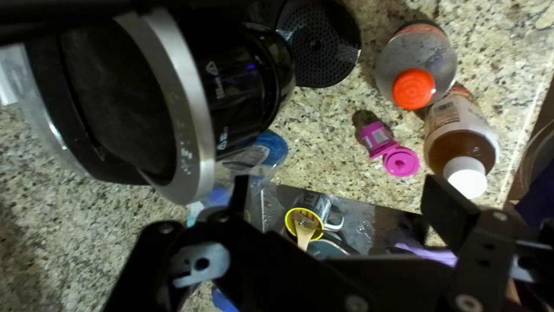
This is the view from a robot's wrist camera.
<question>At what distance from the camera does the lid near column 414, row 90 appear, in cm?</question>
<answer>24.1 cm</answer>
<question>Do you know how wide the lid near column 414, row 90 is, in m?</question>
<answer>0.030 m</answer>
